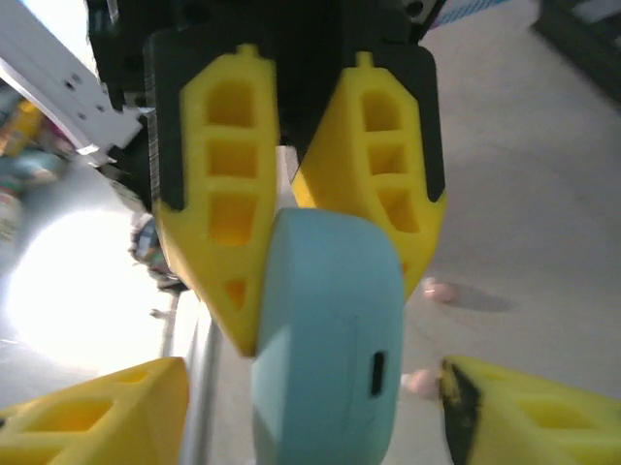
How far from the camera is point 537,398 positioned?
0.069 m

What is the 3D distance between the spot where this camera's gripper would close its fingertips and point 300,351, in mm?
31

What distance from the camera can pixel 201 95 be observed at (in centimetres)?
7.9

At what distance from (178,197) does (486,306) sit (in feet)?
0.961

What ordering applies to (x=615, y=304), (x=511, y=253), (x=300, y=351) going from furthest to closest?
(x=511, y=253)
(x=615, y=304)
(x=300, y=351)

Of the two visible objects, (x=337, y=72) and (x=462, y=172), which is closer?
(x=337, y=72)

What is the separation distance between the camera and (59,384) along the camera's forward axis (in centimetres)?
43.2

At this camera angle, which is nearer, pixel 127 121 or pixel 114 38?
pixel 114 38

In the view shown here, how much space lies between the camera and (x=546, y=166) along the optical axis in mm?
361

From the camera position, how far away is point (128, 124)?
390 millimetres

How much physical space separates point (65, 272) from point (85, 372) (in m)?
0.195

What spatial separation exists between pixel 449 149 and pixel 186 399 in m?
0.398

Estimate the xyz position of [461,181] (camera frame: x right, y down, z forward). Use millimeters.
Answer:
(159, -53, 388)

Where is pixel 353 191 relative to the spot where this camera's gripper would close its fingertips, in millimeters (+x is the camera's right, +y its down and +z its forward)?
(10, -46, 2)

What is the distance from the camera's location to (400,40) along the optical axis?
0.098 meters

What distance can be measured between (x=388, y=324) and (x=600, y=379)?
0.267 meters

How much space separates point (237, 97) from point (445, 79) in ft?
1.580

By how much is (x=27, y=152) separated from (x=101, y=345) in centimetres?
50.0

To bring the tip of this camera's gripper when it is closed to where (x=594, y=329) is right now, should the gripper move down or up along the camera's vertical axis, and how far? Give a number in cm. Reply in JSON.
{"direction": "down", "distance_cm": 3.3}

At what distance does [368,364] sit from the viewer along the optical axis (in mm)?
68

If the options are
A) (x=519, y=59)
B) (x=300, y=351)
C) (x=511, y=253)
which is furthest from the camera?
(x=519, y=59)

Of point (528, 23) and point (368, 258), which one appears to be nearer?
point (368, 258)

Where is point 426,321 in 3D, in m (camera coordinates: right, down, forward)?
(0.100, 0.073, 0.317)

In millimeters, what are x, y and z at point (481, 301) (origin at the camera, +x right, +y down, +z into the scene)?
(143, 55, 309)

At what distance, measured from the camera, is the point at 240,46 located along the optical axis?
0.276 feet

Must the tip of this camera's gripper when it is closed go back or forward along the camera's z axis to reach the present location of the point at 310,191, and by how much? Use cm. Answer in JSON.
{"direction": "forward", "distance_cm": 2.9}

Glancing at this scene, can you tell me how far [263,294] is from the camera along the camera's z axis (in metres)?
0.080
